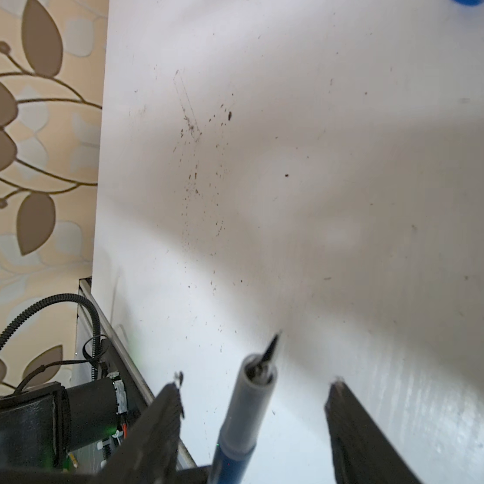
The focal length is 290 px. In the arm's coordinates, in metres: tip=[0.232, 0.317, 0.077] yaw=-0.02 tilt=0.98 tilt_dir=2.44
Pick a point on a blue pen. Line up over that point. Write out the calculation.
Blue pen: at (257, 373)
Where the gripper would land: (360, 353)
Error right in the image ~ 0.017 m, ignoring height (the point only appears left of the landing spot because of the viewpoint)
Error up in the image ~ 0.015 m, ignoring height (the point only appears below the landing spot because of the viewpoint)
Image right, in the arm's axes = (cos(yaw), sin(yaw)) = (cos(-0.02), sin(-0.02)) = (1.000, -0.020)
Image up, in the arm's axes = (-sin(yaw), cos(yaw)) = (0.020, 1.000)
Move = error right * image right + error up * image up = 0.017 * (1.000, -0.020) + 0.015 * (0.020, 1.000) = (0.017, 0.015) m
Goal = tip + move = (0.232, 0.317) + (0.017, 0.015) = (0.249, 0.332) m
Length of the move = sqrt(0.017**2 + 0.015**2) = 0.023 m
Lined up to begin with (within 0.02 m)? 0.023 >= 0.02, so no
